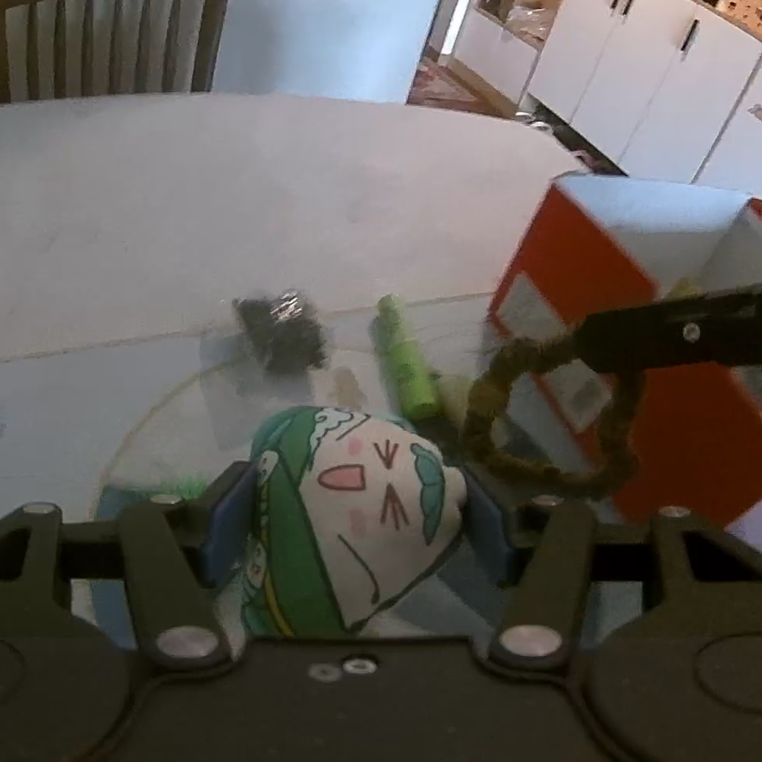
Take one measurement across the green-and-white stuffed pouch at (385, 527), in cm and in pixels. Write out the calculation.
Physical span ≈ 4.9 cm
Endpoints: (254, 518), (459, 533)
Span in pixels = √((459 − 254)² + (533 − 518)²) = 206 px
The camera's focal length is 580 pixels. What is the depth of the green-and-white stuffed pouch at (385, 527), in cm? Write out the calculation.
Distance = focal length × physical span ÷ span in pixels = 580 × 4.9 ÷ 206 = 13.8 cm
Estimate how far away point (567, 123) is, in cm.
238.4
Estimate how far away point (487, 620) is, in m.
0.240
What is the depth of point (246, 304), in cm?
30.8
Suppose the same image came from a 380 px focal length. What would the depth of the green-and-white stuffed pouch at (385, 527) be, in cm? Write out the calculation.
Distance = focal length × physical span ÷ span in pixels = 380 × 4.9 ÷ 206 = 9.0 cm
